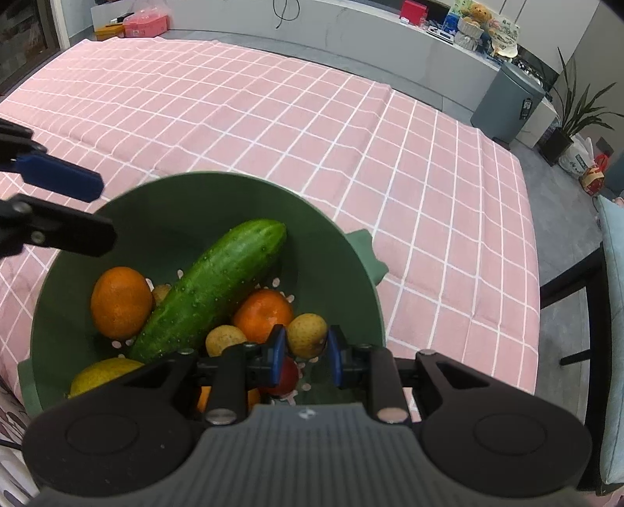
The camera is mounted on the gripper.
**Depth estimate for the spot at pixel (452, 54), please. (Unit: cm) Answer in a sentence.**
In camera coordinates, the spot at pixel (452, 54) has a depth of 101.4 centimeters.

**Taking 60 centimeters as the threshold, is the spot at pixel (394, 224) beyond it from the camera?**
No.

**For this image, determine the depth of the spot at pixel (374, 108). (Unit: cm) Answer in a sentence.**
Along the camera's viewing axis, the spot at pixel (374, 108) is 34.7 centimeters out.

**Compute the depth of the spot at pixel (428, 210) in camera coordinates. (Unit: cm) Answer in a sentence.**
The distance between the lens and the spot at pixel (428, 210) is 27.2 centimeters.

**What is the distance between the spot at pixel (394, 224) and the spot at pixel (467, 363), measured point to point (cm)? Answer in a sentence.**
The straight-line distance between the spot at pixel (394, 224) and the spot at pixel (467, 363) is 13.8 centimeters.

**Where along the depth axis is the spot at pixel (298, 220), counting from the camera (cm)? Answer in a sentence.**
Seen from the camera, the spot at pixel (298, 220) lies at a depth of 15.7 centimeters.

